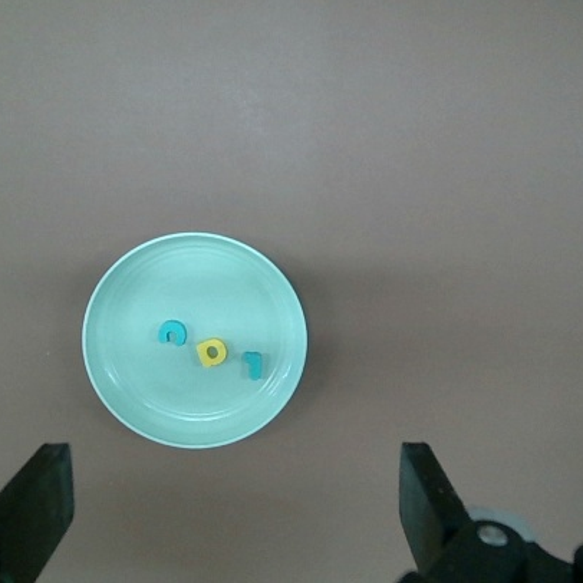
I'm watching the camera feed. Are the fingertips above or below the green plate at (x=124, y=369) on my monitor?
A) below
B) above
A) below
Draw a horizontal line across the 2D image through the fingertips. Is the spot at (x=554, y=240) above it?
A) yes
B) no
A) yes
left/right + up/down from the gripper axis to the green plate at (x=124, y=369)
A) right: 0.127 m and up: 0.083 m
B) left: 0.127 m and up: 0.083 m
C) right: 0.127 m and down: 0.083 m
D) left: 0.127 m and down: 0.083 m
D) left: 0.127 m and down: 0.083 m
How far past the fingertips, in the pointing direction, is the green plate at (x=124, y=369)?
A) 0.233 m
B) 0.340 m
B) 0.340 m
